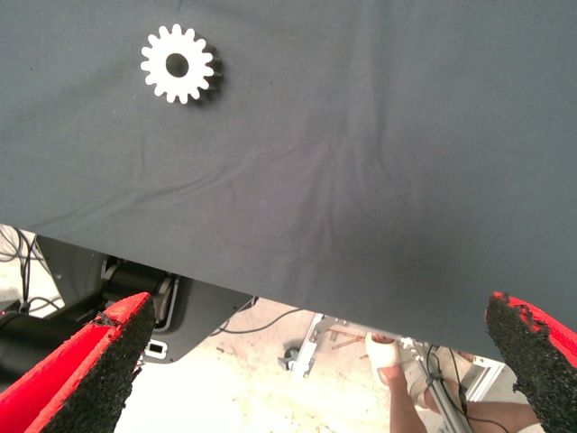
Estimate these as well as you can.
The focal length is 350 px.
Depth reading at the spot at (x=279, y=106)?
(1) 1.198 m
(2) 0.136 m
(3) 0.580 m
(4) 0.281 m
Answer:
4
How far back is the spot at (x=247, y=219) relative to the spot at (x=91, y=400), as seen by the camera?
(1) 0.773 m
(2) 0.427 m
(3) 1.400 m
(4) 0.236 m
Answer:
4
Given the spot at (x=452, y=201) and the spot at (x=260, y=32), return the one closer to the camera.
(1) the spot at (x=452, y=201)
(2) the spot at (x=260, y=32)
Answer:
2
